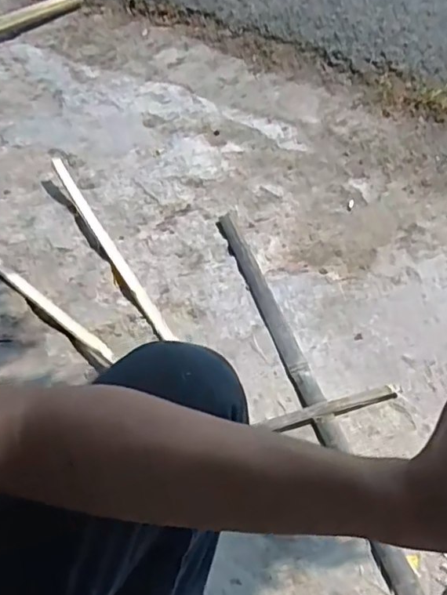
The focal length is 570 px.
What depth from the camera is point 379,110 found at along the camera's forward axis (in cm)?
175.1

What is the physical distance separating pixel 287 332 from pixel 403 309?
27.7cm

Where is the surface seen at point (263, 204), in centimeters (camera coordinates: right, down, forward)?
(9.9, -23.1, 144.1)

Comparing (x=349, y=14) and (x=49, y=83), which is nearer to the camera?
(x=49, y=83)

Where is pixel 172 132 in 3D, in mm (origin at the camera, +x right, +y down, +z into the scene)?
(-142, -464, 1653)

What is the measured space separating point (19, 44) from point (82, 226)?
1.07 m

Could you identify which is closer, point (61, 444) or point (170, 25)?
point (61, 444)

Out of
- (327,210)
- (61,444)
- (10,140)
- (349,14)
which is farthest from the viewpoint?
(349,14)

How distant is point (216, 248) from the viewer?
51.65 inches

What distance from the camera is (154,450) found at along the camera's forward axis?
32.7cm

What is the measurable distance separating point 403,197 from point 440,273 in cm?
28.2

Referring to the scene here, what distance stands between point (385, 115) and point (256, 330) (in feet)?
3.12

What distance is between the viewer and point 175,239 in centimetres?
133.1

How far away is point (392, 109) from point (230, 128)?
0.50m

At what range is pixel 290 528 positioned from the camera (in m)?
0.32

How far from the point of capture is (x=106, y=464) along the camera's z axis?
0.34m

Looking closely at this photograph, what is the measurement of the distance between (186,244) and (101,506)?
0.99 meters

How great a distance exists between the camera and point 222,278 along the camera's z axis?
4.075 ft

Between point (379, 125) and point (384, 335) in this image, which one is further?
point (379, 125)

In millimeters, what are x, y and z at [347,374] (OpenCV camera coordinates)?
(236, 147, 1083)

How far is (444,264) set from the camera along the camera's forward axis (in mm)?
1312

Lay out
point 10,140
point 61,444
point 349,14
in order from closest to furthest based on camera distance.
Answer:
point 61,444
point 10,140
point 349,14

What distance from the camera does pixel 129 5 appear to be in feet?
7.13
